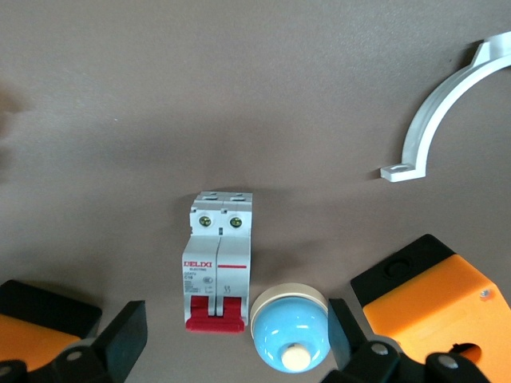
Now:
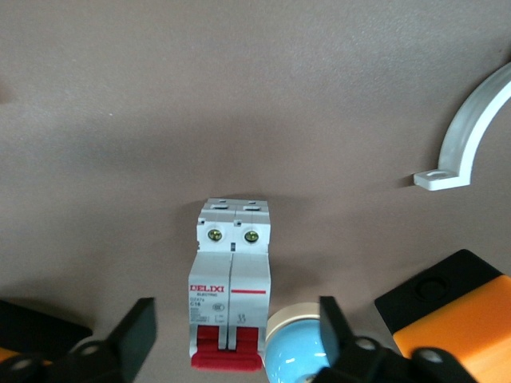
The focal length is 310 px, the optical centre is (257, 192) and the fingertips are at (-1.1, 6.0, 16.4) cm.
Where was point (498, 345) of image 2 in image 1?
[447, 309]
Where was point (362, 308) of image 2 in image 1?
[339, 287]
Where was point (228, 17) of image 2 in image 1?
[215, 35]
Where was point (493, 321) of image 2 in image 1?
[443, 291]
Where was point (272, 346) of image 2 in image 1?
[259, 320]
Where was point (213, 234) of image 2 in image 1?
[204, 220]
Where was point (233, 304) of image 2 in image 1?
[220, 277]
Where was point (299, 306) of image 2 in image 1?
[284, 286]
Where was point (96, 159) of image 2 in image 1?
[103, 158]
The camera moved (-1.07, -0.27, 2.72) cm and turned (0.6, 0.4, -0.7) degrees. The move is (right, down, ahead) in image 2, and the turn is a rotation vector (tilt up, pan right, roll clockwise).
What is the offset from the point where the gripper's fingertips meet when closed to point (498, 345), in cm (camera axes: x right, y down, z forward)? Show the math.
Same point in image 1: (447, 309)
Lens distortion: small
Without the rotation = (447, 309) rotated by (-0.6, -0.4, 0.7) degrees = (443, 315)
Parallax in x = 443 − 498 = -55 px
Pixels from centre = 443 − 257 = 186 px
Depth = (focal length × move right − pixels from centre × move ahead) ÷ parallax = (310 × (-1.07) − 186 × 2.72) ÷ (-55) = (-331.7 − 505.92) ÷ (-55) = -837.62 ÷ (-55) = 15.2 cm
Right of the camera = (x − centre x) × depth ÷ focal length = (498 − 257) × 15.2 ÷ 310 = 11.8 cm
Down from the camera = (y − centre y) × depth ÷ focal length = (345 − 192) × 15.2 ÷ 310 = 7.5 cm
Offset = (right, down, depth) − fingertips = (11.8, 7.5, 15.2) − (-1.1, 6.0, 16.4) = (12.9, 1.5, -1.2) cm
Between the fingers? no
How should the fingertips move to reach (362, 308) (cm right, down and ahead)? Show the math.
Same point in image 1: (339, 287)
Lens distortion: small
Without the rotation = (339, 287) rotated by (-0.6, -0.4, 0.7) degrees = (336, 291)
Parallax in x = 336 − 362 = -26 px
Pixels from centre = 336 − 257 = 79 px
Depth = (focal length × move right − pixels from centre × move ahead) ÷ parallax = (310 × (-1.07) − 79 × 2.72) ÷ (-26) = (-331.7 − 214.88) ÷ (-26) = -546.58 ÷ (-26) = 21.0 cm
Right of the camera = (x − centre x) × depth ÷ focal length = (362 − 257) × 21.0 ÷ 310 = 7.1 cm
Down from the camera = (y − centre y) × depth ÷ focal length = (308 − 192) × 21.0 ÷ 310 = 7.9 cm
Offset = (right, down, depth) − fingertips = (7.1, 7.9, 21.0) − (-1.1, 6.0, 16.4) = (8.2, 1.9, 4.6) cm
Between the fingers? no
